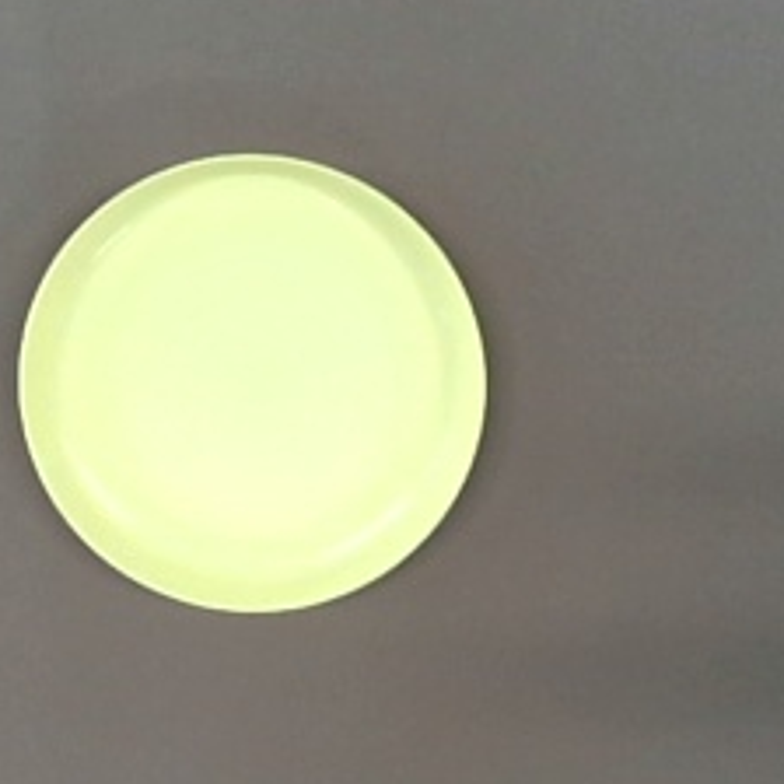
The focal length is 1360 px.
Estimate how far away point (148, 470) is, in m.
0.565
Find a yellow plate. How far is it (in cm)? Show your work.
Position in the image: (253, 386)
Opposite edges: (28, 439), (472, 328)
Span in pixels = √((472 - 28)² + (439 - 328)²) = 458 px
True span ≈ 18.5 cm
Distance = focal length · true span / span in pixels = 1360 · 18.5 / 458 = 54.9 cm
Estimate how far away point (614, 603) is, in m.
0.578
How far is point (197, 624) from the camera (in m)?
0.588
